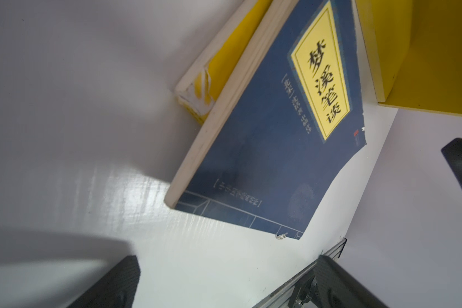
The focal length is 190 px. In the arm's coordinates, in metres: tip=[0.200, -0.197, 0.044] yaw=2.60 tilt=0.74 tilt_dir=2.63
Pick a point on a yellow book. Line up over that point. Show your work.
Yellow book: at (200, 87)
Spot straight below the gripper: (189, 226)
Error right in the picture ≈ 0.006 m
Error up in the picture ≈ 0.079 m
Picture right, in the arm's axes = (cos(yaw), sin(yaw)) = (cos(2.60), sin(2.60)) = (-0.857, 0.516)
Picture up, in the arm's axes = (-sin(yaw), cos(yaw)) = (-0.516, -0.857)
Move = error right * picture right + error up * picture up = 0.006 * (-0.857, 0.516) + 0.079 * (-0.516, -0.857) = (-0.046, -0.065) m
Target = tip + move = (0.200, -0.197) + (-0.046, -0.065) = (0.154, -0.262) m
Length of the move = sqrt((-0.046)^2 + (-0.065)^2) = 0.080 m
Lined up already (within 0.02 m)? 0.080 >= 0.02, so no
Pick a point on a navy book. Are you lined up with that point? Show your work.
Navy book: at (290, 135)
Spot straight below the gripper: (189, 226)
Error right in the picture ≈ 0.063 m
Error up in the picture ≈ 0.048 m
Picture right, in the arm's axes = (cos(yaw), sin(yaw)) = (cos(2.60), sin(2.60)) = (-0.857, 0.516)
Picture up, in the arm's axes = (-sin(yaw), cos(yaw)) = (-0.516, -0.857)
Move = error right * picture right + error up * picture up = 0.063 * (-0.857, 0.516) + 0.048 * (-0.516, -0.857) = (-0.079, -0.009) m
Target = tip + move = (0.200, -0.197) + (-0.079, -0.009) = (0.121, -0.206) m
Length of the move = sqrt((-0.079)^2 + (-0.009)^2) = 0.080 m
Lined up (within 0.02 m)? 0.080 >= 0.02, so no
